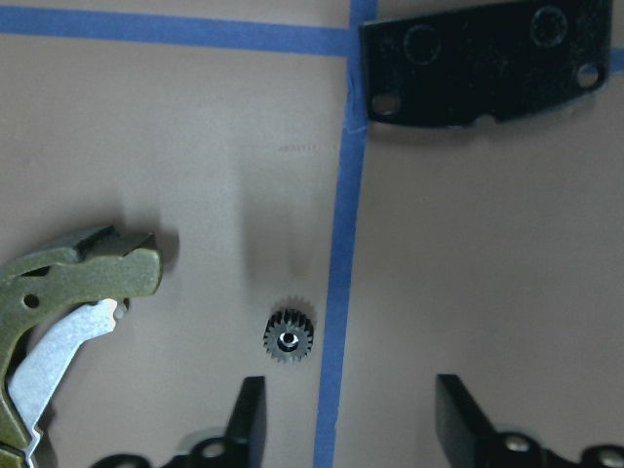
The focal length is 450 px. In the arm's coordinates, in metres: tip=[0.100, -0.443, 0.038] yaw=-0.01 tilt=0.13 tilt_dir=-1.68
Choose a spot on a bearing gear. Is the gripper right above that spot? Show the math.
Bearing gear: at (289, 333)
Where the gripper would land: (343, 335)
Gap right in the image ≈ -0.024 m
Gap up in the image ≈ 0.004 m
Image right, in the arm's axes = (cos(yaw), sin(yaw)) = (cos(-0.01), sin(-0.01)) = (1.000, -0.010)
Image up, in the arm's axes = (-sin(yaw), cos(yaw)) = (0.010, 1.000)
Move = gap right × image right + gap up × image up = -0.024 × (1.000, -0.010) + 0.004 × (0.010, 1.000) = (-0.024, 0.004) m
Target = tip + move = (0.100, -0.443) + (-0.024, 0.004) = (0.076, -0.439) m
Distance to move = √((-0.024)² + 0.004²) = 0.024 m
Lined up (within 0.02 m)? 0.024 ≥ 0.02, so no
